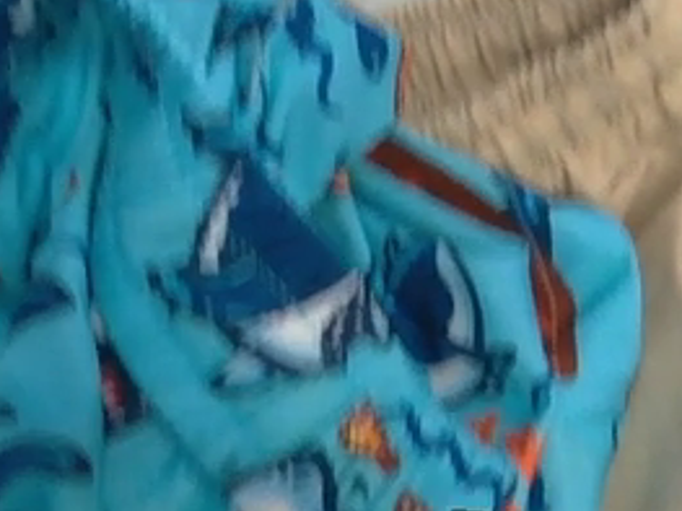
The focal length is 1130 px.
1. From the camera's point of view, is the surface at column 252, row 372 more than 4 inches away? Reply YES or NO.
YES
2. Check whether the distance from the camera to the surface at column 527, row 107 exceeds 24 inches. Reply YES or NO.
NO
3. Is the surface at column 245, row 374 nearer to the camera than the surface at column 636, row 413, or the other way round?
That would be the surface at column 245, row 374.
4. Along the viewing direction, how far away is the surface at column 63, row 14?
Roughly 7.5 inches.
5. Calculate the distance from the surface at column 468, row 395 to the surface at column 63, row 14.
I'd say 5.0 inches.
